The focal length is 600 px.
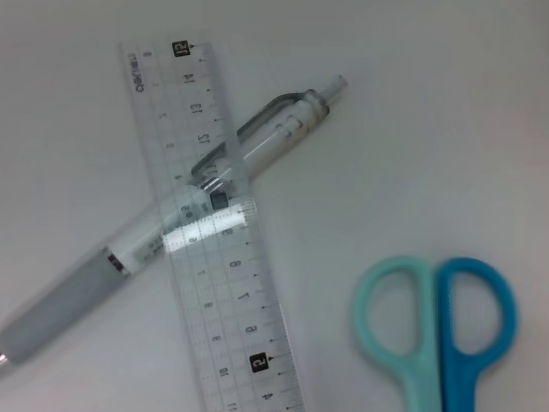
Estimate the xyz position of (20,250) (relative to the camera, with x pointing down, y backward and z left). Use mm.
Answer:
(13, -188, 77)

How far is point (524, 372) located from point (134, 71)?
0.519 feet

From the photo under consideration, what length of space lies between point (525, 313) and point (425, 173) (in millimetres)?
55

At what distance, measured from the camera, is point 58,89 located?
0.201 metres

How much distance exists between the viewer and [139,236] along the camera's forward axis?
0.607 ft

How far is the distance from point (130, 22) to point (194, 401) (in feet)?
0.412

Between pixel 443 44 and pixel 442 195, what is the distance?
0.182 feet

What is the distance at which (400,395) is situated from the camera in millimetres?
184

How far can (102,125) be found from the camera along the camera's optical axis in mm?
199

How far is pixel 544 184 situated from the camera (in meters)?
0.204

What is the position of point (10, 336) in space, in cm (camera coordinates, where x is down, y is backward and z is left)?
(3.7, -17.7, 7.5)

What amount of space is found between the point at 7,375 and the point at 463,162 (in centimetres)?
15.7

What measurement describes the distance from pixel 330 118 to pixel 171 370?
9.6cm

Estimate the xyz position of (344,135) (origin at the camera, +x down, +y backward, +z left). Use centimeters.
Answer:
(-2.4, -20.4, -2.4)

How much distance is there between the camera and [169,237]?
186 millimetres

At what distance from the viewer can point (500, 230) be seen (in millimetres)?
199

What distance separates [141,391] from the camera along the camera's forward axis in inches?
7.12

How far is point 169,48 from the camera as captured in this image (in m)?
0.206
